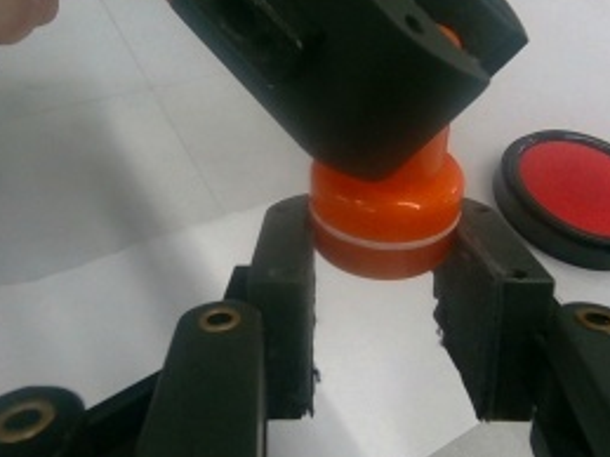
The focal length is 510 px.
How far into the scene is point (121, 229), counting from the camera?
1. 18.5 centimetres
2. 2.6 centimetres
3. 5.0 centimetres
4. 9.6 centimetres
1. 18.5 centimetres
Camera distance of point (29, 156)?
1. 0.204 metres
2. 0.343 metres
1. 0.204 metres
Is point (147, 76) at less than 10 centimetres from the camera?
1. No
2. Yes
1. No
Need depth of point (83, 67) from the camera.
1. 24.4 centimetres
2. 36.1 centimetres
1. 24.4 centimetres
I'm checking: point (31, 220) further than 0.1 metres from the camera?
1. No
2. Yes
2. Yes
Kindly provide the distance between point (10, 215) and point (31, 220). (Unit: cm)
0.8 centimetres
